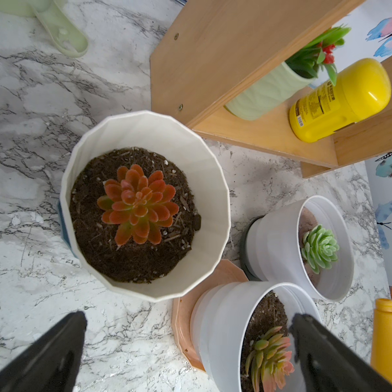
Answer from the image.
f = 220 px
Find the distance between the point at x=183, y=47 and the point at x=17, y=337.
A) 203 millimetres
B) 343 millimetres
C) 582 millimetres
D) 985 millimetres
B) 343 millimetres
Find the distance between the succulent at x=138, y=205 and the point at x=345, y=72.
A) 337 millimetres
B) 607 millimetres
A) 337 millimetres
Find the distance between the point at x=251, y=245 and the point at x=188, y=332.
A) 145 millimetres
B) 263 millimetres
A) 145 millimetres
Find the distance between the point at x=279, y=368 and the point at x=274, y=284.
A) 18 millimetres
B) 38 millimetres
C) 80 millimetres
C) 80 millimetres
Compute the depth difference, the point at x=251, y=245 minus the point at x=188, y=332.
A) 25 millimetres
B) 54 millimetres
B) 54 millimetres
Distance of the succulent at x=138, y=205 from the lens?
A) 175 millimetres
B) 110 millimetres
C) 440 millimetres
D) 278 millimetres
A) 175 millimetres
